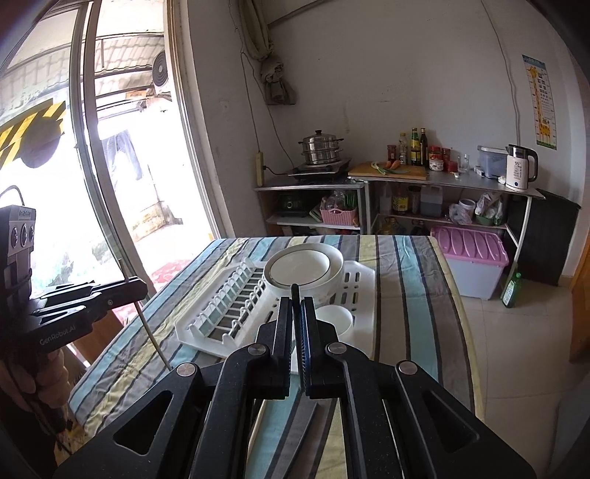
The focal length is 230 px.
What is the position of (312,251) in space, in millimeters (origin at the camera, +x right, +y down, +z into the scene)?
(40, 8, 474)

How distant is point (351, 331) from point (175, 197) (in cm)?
320.7

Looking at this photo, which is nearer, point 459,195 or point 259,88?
point 459,195

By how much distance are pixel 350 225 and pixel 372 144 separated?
0.639 meters

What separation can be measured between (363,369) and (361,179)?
122.0 cm

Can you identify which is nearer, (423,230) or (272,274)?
(272,274)

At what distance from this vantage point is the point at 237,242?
0.756 m

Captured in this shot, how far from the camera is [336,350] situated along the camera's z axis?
7.7cm

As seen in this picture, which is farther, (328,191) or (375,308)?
(328,191)

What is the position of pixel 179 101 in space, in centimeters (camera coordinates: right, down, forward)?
(-68.2, -87.0, 102.6)

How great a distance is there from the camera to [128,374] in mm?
317

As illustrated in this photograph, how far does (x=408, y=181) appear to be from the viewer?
1.022 metres

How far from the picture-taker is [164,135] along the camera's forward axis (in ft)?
7.684

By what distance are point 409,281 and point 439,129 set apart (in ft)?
4.282

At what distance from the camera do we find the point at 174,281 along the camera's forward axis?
608 millimetres

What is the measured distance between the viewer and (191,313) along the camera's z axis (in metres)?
0.457

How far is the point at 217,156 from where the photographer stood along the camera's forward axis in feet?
3.959
